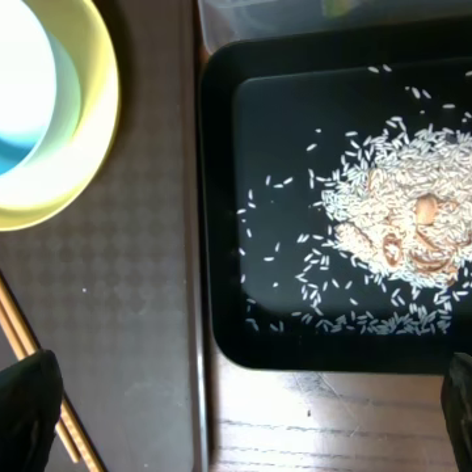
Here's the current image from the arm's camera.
Check the distance from my fingertips to the chopstick at (12, 323). 29.1 centimetres.
Check the distance from my fingertips to the black tray at (290, 85). 21.7 centimetres.
